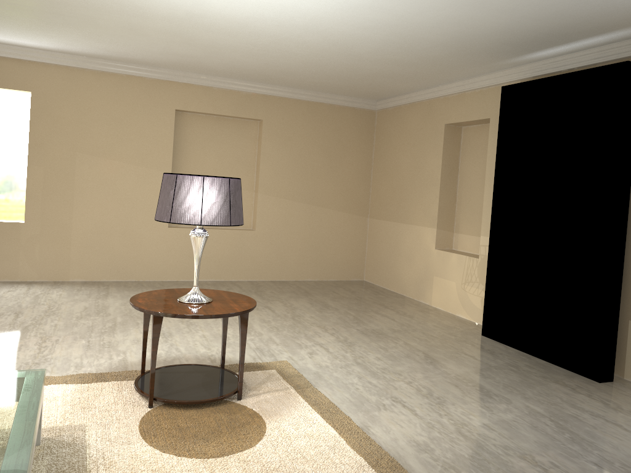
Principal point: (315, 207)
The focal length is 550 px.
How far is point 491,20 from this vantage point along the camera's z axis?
363 centimetres

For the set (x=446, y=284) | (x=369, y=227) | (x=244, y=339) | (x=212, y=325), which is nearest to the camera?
(x=244, y=339)

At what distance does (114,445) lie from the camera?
2.31 m

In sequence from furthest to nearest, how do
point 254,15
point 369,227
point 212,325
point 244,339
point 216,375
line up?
point 369,227 → point 212,325 → point 254,15 → point 216,375 → point 244,339

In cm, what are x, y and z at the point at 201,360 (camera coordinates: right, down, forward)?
(-74, 99, 353)

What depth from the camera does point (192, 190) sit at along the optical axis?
275cm

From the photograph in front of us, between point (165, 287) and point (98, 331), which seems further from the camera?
point (165, 287)

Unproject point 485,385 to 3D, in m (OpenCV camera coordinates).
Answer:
(1.08, 1.12, 3.44)

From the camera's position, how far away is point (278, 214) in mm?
6687

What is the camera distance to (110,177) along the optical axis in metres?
5.90

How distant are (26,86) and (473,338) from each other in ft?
16.2

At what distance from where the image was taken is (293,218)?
22.2 ft

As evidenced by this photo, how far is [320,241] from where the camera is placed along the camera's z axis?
6.93 meters

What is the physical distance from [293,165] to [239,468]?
15.7 feet

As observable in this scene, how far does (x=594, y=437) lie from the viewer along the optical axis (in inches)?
109

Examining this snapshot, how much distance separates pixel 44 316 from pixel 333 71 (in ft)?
11.3

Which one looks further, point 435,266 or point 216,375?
point 435,266

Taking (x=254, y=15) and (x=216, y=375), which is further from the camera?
(x=254, y=15)

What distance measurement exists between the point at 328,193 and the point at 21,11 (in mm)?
3888

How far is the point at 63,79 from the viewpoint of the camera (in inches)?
223

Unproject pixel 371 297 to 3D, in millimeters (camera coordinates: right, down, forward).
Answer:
(619, 1005, 6054)

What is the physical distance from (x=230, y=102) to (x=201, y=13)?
243 centimetres

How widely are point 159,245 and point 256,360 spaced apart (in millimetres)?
2937
